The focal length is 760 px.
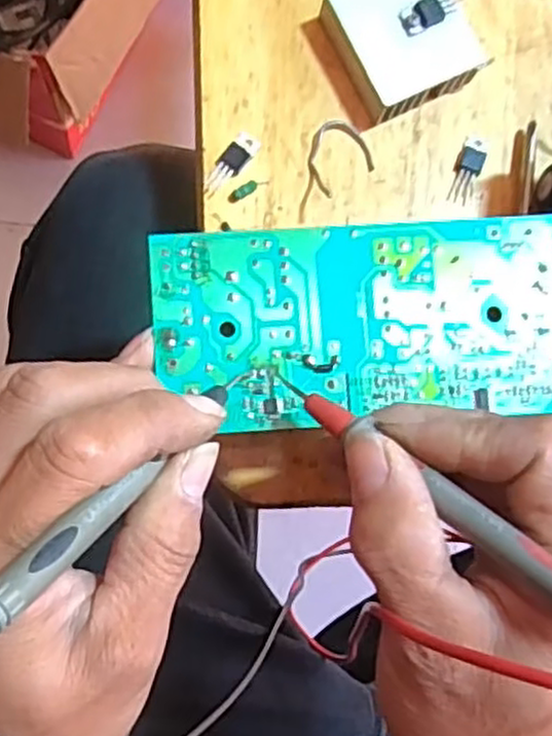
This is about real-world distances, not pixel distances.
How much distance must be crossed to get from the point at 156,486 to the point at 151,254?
0.093 meters

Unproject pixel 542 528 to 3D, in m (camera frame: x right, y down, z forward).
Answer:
(0.074, 0.045, 0.211)

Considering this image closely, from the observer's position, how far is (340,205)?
32.4 centimetres

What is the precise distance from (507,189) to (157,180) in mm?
155

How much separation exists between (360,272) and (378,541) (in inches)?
4.10

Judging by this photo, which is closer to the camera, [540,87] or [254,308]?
[254,308]

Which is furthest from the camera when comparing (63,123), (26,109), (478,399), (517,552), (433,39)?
(63,123)

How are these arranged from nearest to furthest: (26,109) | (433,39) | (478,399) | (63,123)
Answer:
(478,399)
(433,39)
(26,109)
(63,123)

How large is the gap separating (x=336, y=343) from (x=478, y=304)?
2.07 inches

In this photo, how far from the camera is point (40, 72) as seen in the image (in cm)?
71.1

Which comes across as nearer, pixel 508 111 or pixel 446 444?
pixel 446 444

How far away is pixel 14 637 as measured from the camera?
0.192 metres

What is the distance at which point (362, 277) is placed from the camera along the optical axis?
0.275m

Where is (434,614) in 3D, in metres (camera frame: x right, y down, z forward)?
(0.044, 0.069, 0.209)

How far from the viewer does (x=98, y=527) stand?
0.192 meters

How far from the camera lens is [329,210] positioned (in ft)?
1.060

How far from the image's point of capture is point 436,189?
33.0 cm

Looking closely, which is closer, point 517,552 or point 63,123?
point 517,552

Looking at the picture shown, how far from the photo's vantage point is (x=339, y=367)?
0.882ft

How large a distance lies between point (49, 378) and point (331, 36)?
208 millimetres

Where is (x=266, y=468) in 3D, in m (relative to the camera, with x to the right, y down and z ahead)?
(-0.004, 0.041, 0.301)

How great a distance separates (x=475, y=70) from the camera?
0.328 metres

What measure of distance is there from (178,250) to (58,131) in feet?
2.036
